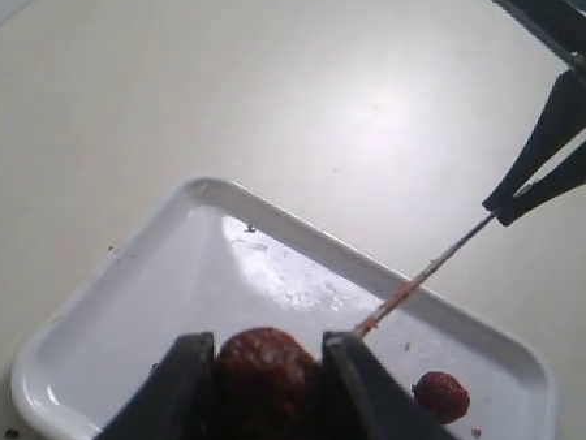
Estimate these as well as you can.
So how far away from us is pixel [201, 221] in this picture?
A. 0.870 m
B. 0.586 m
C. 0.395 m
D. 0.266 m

C

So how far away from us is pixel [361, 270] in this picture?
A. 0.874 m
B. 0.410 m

B

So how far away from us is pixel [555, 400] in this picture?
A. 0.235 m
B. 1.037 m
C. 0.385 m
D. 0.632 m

C

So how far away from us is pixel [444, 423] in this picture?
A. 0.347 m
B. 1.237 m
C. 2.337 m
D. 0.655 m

A

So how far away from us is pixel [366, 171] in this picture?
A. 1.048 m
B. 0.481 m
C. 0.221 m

B

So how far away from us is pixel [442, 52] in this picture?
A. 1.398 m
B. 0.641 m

B

